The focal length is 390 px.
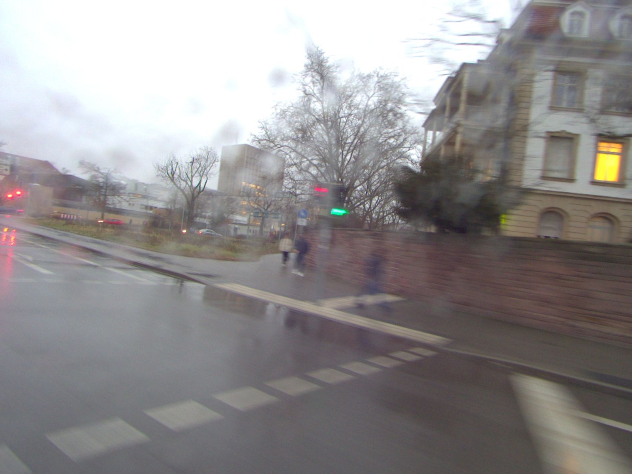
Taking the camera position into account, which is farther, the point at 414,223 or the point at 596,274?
the point at 414,223

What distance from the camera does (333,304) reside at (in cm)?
1083

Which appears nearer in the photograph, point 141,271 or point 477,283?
point 477,283

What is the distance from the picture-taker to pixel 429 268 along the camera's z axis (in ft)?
43.6

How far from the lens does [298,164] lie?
35.0 m

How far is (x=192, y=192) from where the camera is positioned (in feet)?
155

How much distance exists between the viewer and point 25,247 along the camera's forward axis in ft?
118

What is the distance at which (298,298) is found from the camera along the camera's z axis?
11.3 metres

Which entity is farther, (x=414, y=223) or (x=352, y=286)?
(x=352, y=286)

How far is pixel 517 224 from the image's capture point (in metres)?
25.2

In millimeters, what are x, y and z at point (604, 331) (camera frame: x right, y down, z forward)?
(6991, 2209, 9537)

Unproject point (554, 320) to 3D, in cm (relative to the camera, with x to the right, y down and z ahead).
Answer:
(624, 211, 1028)

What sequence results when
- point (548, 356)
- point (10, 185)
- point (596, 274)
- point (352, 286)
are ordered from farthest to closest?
point (10, 185) > point (352, 286) > point (596, 274) > point (548, 356)

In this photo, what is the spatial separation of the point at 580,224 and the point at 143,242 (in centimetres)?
2726

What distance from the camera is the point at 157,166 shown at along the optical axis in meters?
46.9

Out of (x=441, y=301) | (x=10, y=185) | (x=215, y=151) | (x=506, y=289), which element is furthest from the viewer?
(x=215, y=151)

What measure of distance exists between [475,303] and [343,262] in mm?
7074

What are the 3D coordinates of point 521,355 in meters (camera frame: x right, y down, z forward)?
(3.79, 2.11, 7.21)

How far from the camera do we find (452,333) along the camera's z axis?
8770mm

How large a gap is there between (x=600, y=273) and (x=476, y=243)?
10.4 ft

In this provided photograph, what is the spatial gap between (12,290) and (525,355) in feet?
31.5

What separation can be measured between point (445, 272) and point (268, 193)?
3028cm

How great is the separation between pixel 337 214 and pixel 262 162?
2819 cm
